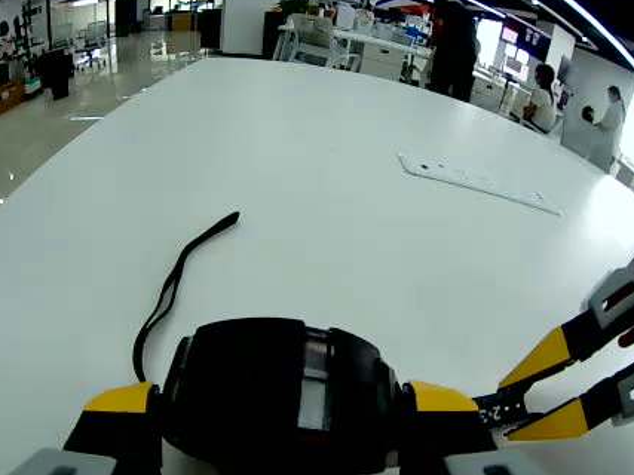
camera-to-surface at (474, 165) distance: 44cm
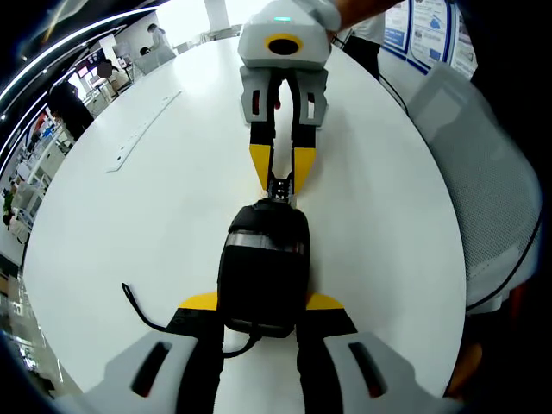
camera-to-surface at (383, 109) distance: 28cm
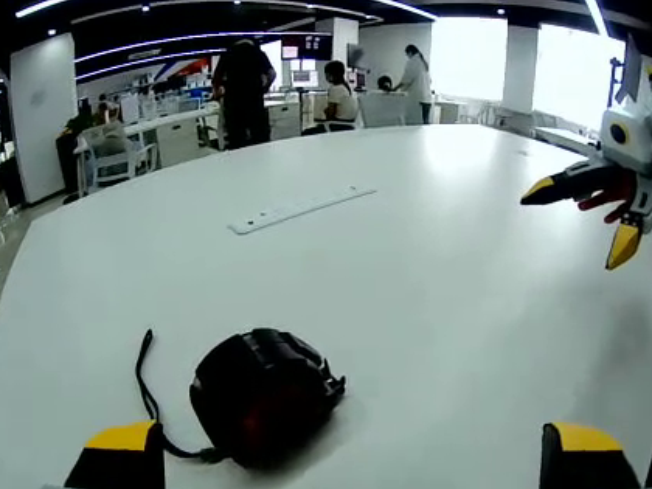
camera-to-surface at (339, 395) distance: 23cm
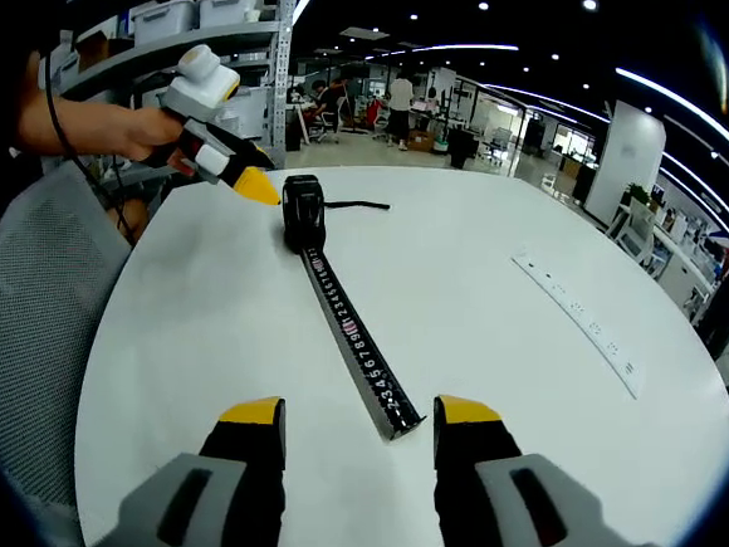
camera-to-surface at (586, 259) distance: 43cm
